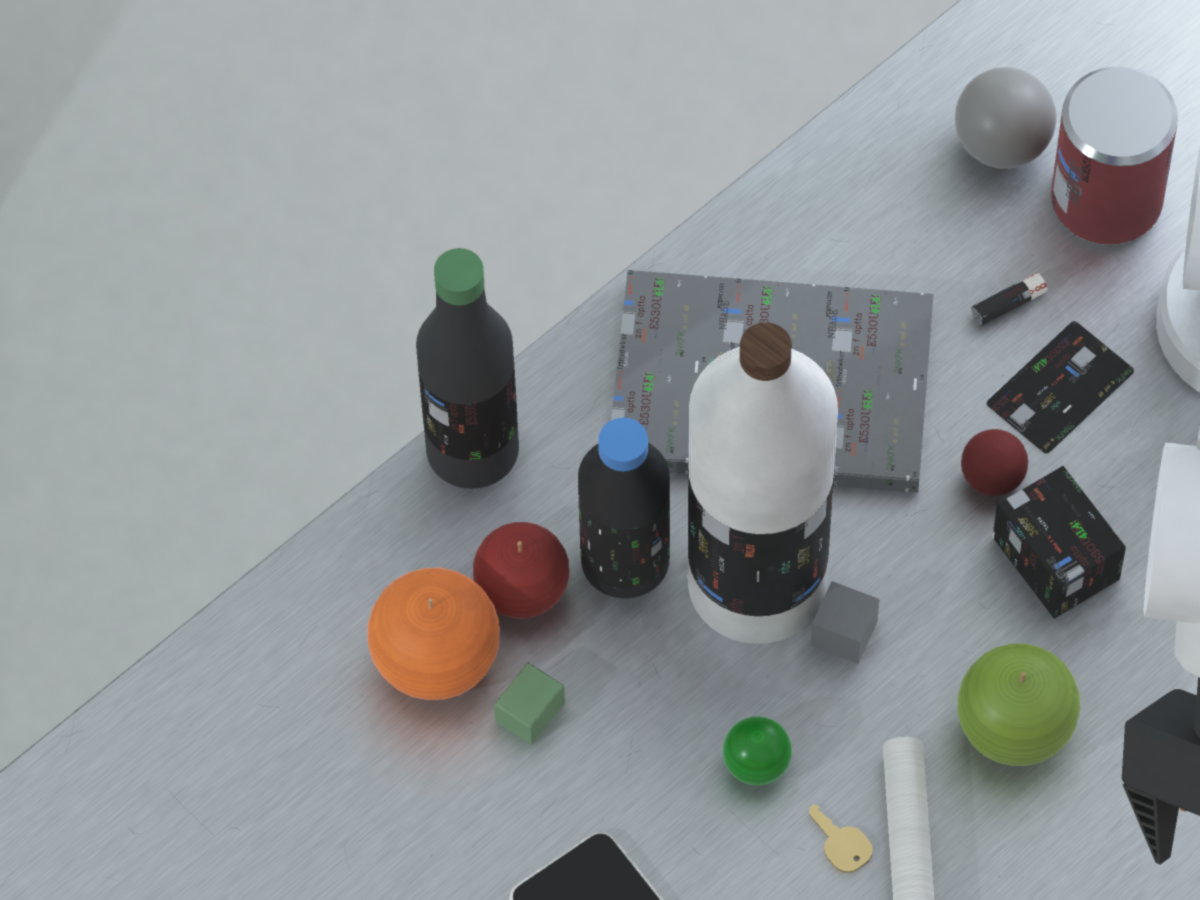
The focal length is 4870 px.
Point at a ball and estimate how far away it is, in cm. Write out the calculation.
Location: (994, 462)
Edge pixels: (971, 486), (1017, 439)
Apparent size = sqrt((1017 - 971)**2 + (486 - 439)**2) = 66 px
Physical size ~ 4.2 cm
Distance from the camera = focal length * physical size / apparent size = 4870 * 4.2 / 66 = 309.9 cm
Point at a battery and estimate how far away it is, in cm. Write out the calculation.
Location: (1009, 299)
Edge pixels: (974, 317), (1044, 281)
Apparent size = sqrt((1044 - 974)**2 + (317 - 281)**2) = 79 px
Physical size ~ 5.3 cm
Distance from the camera = focal length * physical size / apparent size = 4870 * 5.3 / 79 = 326.7 cm
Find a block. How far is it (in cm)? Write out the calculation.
Location: (844, 622)
Edge pixels: (833, 653), (856, 591)
Apparent size = sqrt((856 - 833)**2 + (653 - 591)**2) = 66 px
Physical size ~ 4.2 cm
Distance from the camera = focal length * physical size / apparent size = 4870 * 4.2 / 66 = 309.9 cm
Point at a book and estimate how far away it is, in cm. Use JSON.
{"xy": [820, 325], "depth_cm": 314.6}
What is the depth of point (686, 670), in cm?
305.3
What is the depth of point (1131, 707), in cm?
303.7
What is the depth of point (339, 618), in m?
3.073
